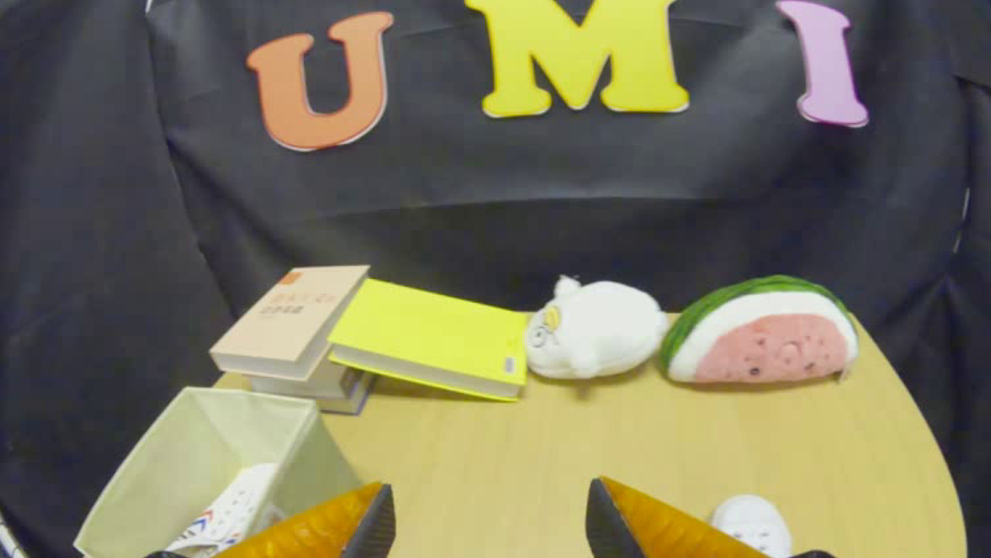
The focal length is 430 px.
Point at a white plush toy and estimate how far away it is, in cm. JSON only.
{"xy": [599, 328], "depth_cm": 51.7}
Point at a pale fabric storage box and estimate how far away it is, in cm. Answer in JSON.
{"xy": [168, 463], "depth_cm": 33.0}
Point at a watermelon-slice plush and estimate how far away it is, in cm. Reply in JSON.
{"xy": [763, 331], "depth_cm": 44.2}
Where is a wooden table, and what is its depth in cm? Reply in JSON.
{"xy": [485, 450], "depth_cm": 47.8}
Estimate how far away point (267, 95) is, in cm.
67.3
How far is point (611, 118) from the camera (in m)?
0.626
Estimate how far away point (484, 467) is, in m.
0.454
